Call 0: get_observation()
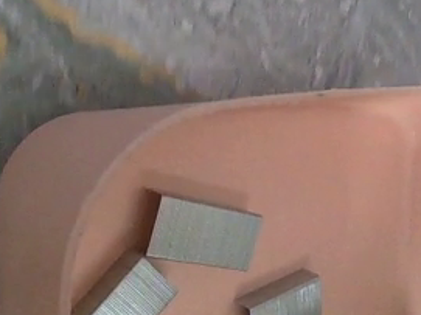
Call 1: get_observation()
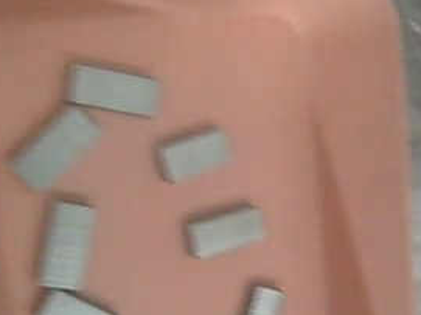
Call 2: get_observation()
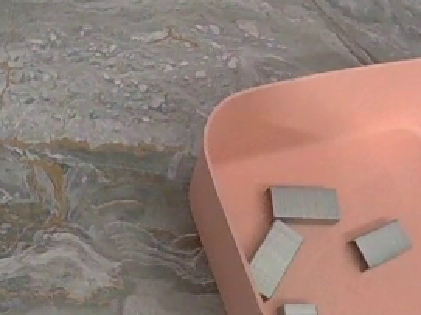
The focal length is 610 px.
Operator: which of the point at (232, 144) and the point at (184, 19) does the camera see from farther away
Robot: The point at (184, 19), I'd say.
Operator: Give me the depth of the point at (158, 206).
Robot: I'd say 21.4 centimetres.
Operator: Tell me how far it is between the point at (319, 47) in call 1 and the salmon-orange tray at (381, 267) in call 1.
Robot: It's about 8.2 centimetres.
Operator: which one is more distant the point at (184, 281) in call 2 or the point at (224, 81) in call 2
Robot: The point at (224, 81) in call 2 sits farther back.
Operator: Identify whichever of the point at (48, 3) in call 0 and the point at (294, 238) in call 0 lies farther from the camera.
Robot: That would be the point at (294, 238) in call 0.
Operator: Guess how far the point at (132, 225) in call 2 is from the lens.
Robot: About 20.8 centimetres.
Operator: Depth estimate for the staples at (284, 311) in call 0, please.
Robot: Close to 14.3 centimetres.
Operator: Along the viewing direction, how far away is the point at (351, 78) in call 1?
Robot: 20.9 centimetres from the camera.
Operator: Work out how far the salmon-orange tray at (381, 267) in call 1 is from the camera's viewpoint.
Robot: Roughly 21.0 centimetres.
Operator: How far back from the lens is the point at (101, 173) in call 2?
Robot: Around 21.3 centimetres.
